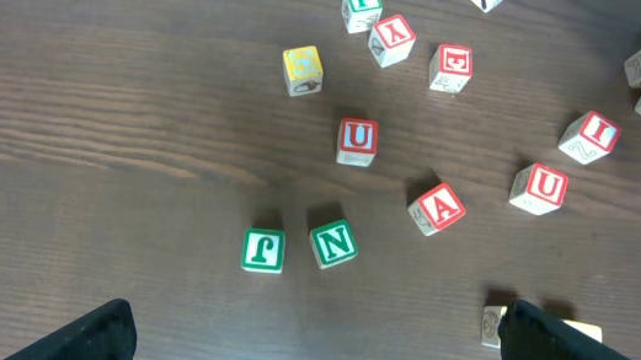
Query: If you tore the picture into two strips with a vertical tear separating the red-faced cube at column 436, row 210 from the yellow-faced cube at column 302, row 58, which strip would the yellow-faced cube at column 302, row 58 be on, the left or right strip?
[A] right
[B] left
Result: B
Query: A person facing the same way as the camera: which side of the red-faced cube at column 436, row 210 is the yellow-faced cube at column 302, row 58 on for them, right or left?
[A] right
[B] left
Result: B
